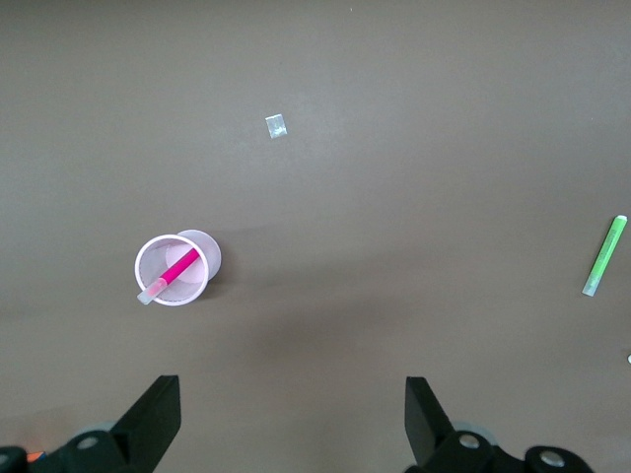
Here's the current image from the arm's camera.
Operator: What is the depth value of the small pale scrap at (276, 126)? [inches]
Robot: 21.2 in
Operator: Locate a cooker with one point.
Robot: no cooker in view
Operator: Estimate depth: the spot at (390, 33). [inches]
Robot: 20.7 in
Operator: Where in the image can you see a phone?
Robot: not visible
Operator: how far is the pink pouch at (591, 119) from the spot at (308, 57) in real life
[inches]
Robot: not found
